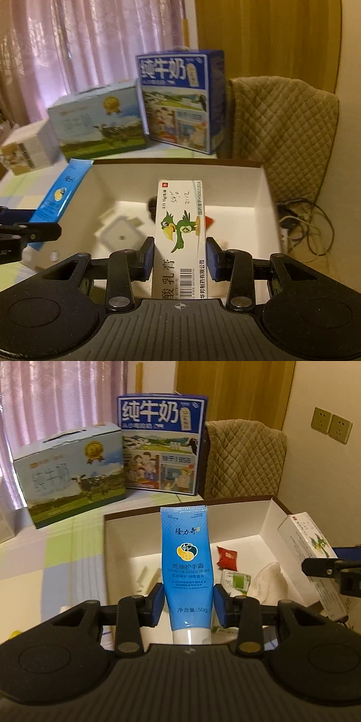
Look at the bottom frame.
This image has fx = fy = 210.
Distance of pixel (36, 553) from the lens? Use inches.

15.9 inches, roughly.

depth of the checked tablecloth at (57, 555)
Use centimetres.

Approximately 40.8 centimetres.

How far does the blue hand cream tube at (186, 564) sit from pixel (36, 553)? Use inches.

Best guess: 16.5 inches.

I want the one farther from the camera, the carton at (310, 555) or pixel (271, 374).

It would be pixel (271, 374).

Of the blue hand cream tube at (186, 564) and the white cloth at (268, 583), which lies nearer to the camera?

The blue hand cream tube sits closer.

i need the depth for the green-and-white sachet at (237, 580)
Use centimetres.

It's about 35.1 centimetres away.

